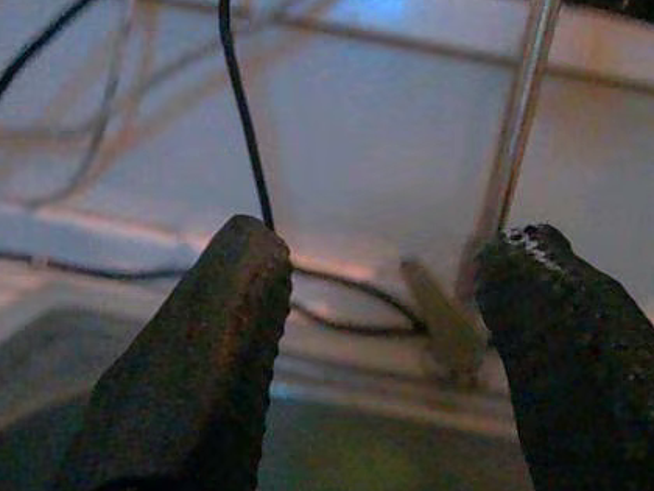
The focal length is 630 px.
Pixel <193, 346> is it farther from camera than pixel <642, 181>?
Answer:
nope
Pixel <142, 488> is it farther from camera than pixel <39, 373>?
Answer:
nope
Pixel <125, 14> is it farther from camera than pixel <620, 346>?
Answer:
yep
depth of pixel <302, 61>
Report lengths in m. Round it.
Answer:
0.39 m
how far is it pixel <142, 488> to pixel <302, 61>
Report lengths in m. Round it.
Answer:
0.36 m
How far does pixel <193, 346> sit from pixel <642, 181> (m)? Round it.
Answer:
0.41 m
